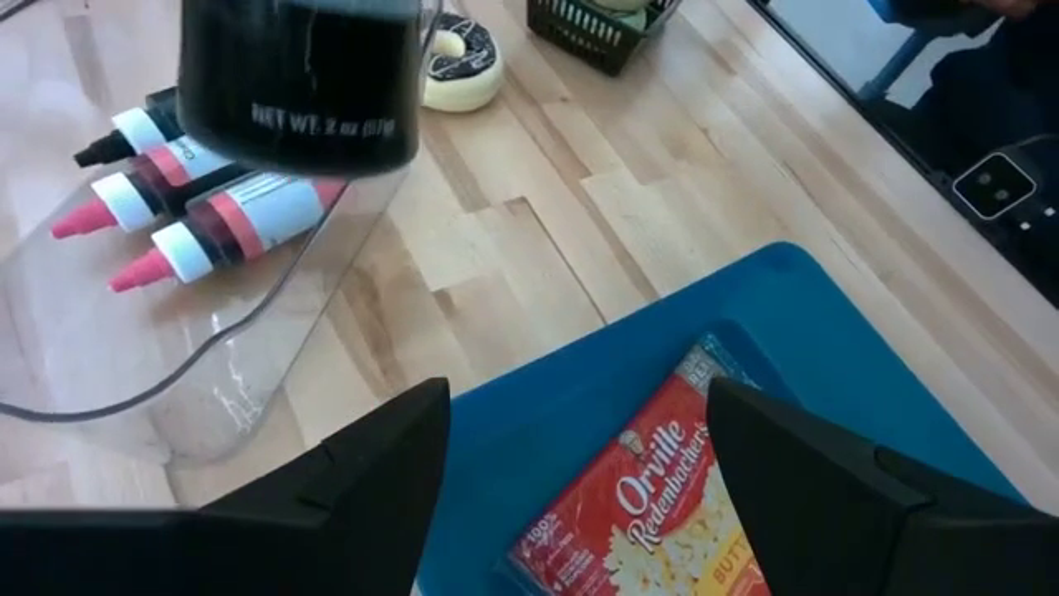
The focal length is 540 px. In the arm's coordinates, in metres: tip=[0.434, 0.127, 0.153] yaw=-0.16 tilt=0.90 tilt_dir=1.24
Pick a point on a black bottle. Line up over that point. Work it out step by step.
Black bottle: at (300, 67)
Where the gripper would land: (483, 519)
Offset right in the image ≈ -0.050 m
Offset up in the image ≈ 0.016 m
Image right, in the arm's axes = (cos(yaw), sin(yaw)) = (cos(-0.16), sin(-0.16)) = (0.987, -0.159)
Image up, in the arm's axes = (-sin(yaw), cos(yaw)) = (0.159, 0.987)
Move = offset right × image right + offset up × image up = -0.050 × (0.987, -0.159) + 0.016 × (0.159, 0.987) = (-0.047, 0.024) m
New position = tip + move = (0.434, 0.127) + (-0.047, 0.024) = (0.387, 0.151) m
Distance to move = √((-0.047)² + 0.024²) = 0.053 m
Lined up before moving (within 0.02 m)? 0.053 ≥ 0.02, so no
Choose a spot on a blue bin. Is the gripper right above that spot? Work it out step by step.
Blue bin: at (541, 416)
Where the gripper would land: (483, 519)
Offset right in the image ≈ 0.027 m
Offset up in the image ≈ 0.052 m
Image right, in the arm's axes = (cos(yaw), sin(yaw)) = (cos(-0.16), sin(-0.16)) = (0.987, -0.159)
Image up, in the arm's axes = (-sin(yaw), cos(yaw)) = (0.159, 0.987)
Move = offset right × image right + offset up × image up = 0.027 × (0.987, -0.159) + 0.052 × (0.159, 0.987) = (0.035, 0.047) m
New position = tip + move = (0.434, 0.127) + (0.035, 0.047) = (0.469, 0.174) m
Distance to move = √(0.035² + 0.047²) = 0.059 m
Lined up (within 0.02 m)? 0.059 ≥ 0.02, so no
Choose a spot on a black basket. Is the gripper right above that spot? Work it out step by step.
Black basket: at (568, 30)
Where the gripper would land: (483, 519)
Offset right in the image ≈ 0.047 m
Offset up in the image ≈ 0.364 m
Image right, in the arm's axes = (cos(yaw), sin(yaw)) = (cos(-0.16), sin(-0.16)) = (0.987, -0.159)
Image up, in the arm's axes = (-sin(yaw), cos(yaw)) = (0.159, 0.987)
Move = offset right × image right + offset up × image up = 0.047 × (0.987, -0.159) + 0.364 × (0.159, 0.987) = (0.104, 0.352) m
New position = tip + move = (0.434, 0.127) + (0.104, 0.352) = (0.538, 0.479) m
Distance to move = √(0.104² + 0.352²) = 0.367 m
Lined up (within 0.02 m)? 0.367 ≥ 0.02, so no
